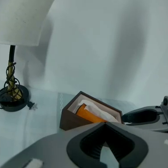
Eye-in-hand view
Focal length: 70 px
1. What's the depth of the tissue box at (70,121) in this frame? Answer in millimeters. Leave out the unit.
179
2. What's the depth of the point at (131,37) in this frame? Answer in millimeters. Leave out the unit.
287
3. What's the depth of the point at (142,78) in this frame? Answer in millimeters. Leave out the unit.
473
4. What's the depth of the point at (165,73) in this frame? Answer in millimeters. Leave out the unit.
334
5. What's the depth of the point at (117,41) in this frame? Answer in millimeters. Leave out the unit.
298
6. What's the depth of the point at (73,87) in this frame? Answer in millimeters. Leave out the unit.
385
